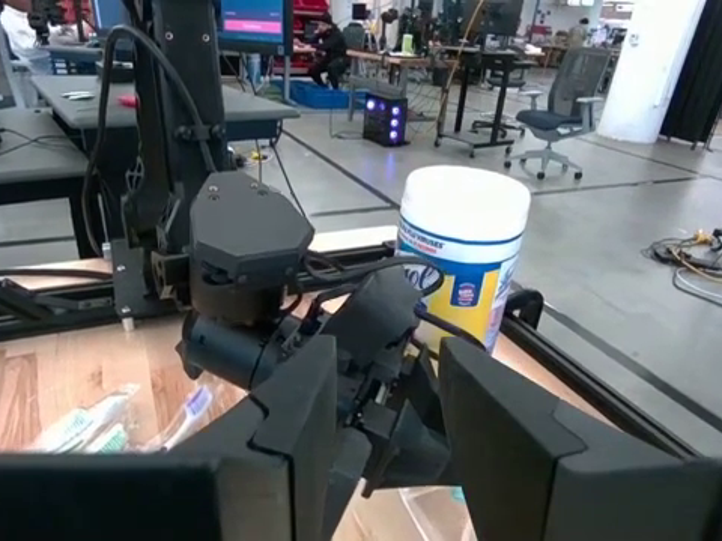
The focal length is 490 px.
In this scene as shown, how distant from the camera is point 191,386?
472 millimetres

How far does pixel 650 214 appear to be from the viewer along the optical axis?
149.72 inches

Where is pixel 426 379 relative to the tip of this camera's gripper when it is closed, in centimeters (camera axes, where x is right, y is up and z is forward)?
(2.8, -3.9, 15.0)

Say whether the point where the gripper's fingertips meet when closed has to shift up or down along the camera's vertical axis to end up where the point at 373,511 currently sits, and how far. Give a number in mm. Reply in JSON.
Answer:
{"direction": "down", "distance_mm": 164}

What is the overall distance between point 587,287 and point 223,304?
2.717 meters

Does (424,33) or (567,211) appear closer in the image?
(567,211)

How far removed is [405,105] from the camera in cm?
496.2

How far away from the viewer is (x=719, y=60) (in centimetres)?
526.0

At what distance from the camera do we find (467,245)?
1.297 feet

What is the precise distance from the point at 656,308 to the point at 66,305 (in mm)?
2697

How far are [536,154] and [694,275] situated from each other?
2157 mm

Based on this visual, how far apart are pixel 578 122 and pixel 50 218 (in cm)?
412.7

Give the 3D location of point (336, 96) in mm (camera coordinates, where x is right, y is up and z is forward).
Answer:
(-295, 2021, 5684)

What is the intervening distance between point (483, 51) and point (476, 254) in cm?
492.4

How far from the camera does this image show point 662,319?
2413mm

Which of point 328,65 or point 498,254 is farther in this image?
point 328,65

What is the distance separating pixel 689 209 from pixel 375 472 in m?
4.602

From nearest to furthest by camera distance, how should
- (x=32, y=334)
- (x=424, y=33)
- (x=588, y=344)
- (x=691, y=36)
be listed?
(x=32, y=334), (x=588, y=344), (x=424, y=33), (x=691, y=36)

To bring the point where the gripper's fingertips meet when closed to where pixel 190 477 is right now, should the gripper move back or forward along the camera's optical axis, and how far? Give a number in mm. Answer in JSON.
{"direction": "back", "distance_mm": 75}

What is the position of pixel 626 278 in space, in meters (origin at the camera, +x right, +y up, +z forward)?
(1.483, -0.046, 2.786)

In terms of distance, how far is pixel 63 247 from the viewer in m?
2.376

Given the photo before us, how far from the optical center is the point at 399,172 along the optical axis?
166.43 inches

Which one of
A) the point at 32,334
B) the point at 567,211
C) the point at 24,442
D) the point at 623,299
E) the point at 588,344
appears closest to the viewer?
the point at 24,442

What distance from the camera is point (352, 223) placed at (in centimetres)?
314.5

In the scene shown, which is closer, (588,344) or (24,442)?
(24,442)

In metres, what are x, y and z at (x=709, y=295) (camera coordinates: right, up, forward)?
(1.869, -0.134, 2.686)

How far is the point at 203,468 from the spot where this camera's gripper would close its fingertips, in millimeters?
76
